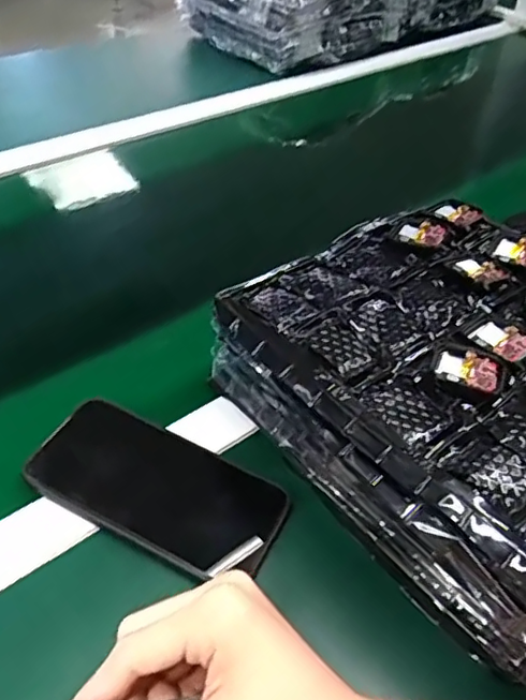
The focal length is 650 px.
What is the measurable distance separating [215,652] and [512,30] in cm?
143.0

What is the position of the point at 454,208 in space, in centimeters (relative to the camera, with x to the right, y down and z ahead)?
(15.9, -11.8, 53.2)

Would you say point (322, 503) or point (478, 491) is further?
point (322, 503)

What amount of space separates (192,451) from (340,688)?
18.3 centimetres

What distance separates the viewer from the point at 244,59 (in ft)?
3.438

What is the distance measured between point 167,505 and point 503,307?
0.262 meters

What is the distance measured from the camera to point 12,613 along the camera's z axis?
0.573 metres

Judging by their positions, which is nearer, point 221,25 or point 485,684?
point 485,684

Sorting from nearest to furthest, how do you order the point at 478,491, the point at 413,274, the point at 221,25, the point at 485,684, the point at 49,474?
the point at 478,491 → the point at 485,684 → the point at 49,474 → the point at 413,274 → the point at 221,25

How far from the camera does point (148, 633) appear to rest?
29.9 centimetres

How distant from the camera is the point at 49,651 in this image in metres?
0.573

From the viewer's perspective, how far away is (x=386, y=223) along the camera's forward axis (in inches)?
21.17

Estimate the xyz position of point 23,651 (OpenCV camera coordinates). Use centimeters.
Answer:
(-20.3, 25.5, 56.7)

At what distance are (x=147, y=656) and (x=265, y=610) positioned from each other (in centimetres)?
5.6

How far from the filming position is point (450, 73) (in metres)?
1.294

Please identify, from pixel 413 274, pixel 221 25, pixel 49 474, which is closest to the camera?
pixel 49 474

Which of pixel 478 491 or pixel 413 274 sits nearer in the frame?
pixel 478 491

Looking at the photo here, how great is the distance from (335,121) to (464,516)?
1031mm

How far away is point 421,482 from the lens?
33.0cm

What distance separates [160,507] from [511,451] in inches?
8.32

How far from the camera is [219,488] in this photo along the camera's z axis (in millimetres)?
425

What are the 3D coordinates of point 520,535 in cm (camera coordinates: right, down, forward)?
(12.4, 8.9, 31.4)

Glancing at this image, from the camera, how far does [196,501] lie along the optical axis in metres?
0.415
